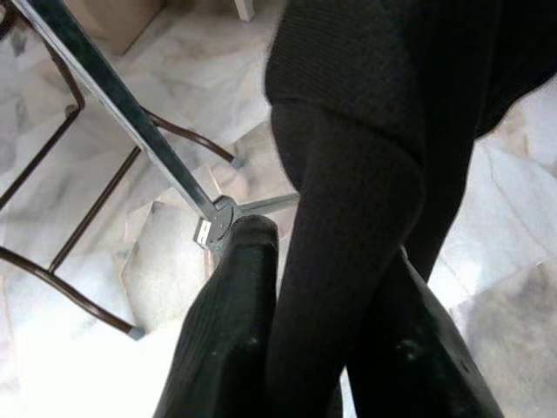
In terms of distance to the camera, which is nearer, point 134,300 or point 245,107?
point 134,300

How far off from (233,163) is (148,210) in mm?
244

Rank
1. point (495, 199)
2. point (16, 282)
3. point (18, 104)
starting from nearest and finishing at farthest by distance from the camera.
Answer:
point (495, 199) < point (16, 282) < point (18, 104)

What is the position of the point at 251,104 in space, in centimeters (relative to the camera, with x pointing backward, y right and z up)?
(-95.6, -7.9, 29.1)

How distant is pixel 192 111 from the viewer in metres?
0.988

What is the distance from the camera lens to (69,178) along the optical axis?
984 millimetres

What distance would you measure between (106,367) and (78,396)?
7.9cm

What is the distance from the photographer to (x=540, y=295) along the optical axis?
653 millimetres

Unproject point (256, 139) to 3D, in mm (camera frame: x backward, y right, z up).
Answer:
(-907, -64, 184)

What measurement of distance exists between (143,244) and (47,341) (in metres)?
0.300

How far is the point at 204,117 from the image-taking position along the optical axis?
3.179ft

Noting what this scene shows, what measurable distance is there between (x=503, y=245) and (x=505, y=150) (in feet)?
0.734

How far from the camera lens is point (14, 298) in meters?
0.875

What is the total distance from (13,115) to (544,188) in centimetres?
148.7

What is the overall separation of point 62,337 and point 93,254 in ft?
0.638

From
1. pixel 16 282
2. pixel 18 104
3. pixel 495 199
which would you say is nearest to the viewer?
pixel 495 199

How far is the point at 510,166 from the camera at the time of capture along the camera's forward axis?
76.4cm

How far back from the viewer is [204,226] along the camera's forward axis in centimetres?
47.9

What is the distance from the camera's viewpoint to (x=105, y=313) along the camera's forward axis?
2.395 feet

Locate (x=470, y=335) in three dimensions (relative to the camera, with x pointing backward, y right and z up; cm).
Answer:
(-65.1, 34.6, -22.6)

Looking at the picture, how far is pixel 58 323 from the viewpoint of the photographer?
0.823m

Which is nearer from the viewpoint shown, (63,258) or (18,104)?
(63,258)
